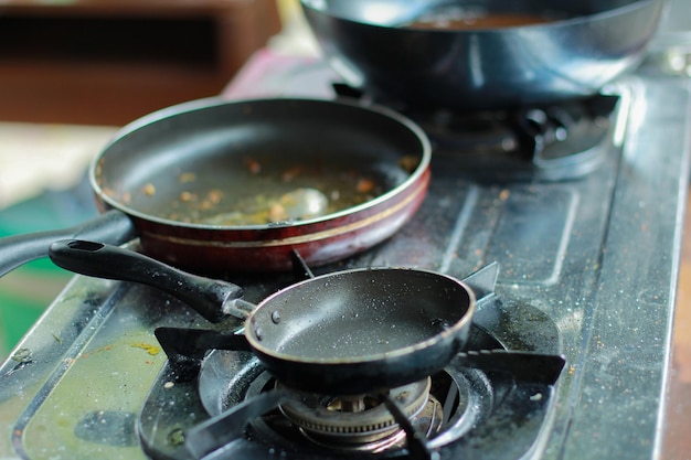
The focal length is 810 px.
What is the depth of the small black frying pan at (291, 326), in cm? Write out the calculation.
Edge pixels: (50, 257), (473, 294)
Actual span ~ 36.3 cm
Span in pixels = sqrt((473 - 50)**2 + (294 - 257)**2) = 425 px
Distance from the camera = focal length * actual span / span in pixels = 810 * 36.3 / 425 = 69.2 cm
